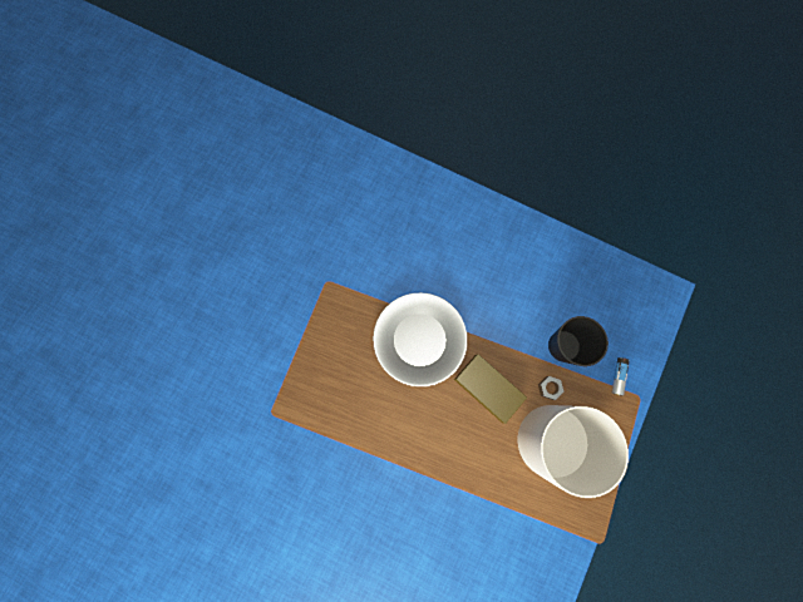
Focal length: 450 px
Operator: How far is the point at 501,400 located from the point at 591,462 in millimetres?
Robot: About 190 millimeters.
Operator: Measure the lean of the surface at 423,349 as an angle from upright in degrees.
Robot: About 90 deg.
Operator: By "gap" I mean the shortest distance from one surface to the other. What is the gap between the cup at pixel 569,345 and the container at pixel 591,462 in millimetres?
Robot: About 70 millimeters.
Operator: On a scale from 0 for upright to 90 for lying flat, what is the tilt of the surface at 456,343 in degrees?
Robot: About 67 deg.
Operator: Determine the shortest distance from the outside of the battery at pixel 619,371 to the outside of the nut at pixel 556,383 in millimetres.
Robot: About 95 millimeters.
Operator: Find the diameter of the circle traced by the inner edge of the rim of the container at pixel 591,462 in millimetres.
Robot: About 131 millimeters.
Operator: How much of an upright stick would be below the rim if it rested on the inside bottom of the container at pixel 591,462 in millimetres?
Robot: About 141 millimeters.
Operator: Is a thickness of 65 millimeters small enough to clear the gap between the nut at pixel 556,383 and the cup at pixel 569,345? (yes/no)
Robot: No.
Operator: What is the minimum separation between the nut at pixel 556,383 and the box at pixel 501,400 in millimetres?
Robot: About 34 millimeters.
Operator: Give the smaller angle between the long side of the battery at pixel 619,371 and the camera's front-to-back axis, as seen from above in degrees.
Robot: About 12 deg.
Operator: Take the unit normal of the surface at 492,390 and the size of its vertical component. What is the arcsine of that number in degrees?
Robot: About 90 deg.
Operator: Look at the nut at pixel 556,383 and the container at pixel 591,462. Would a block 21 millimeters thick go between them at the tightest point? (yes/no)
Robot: No.
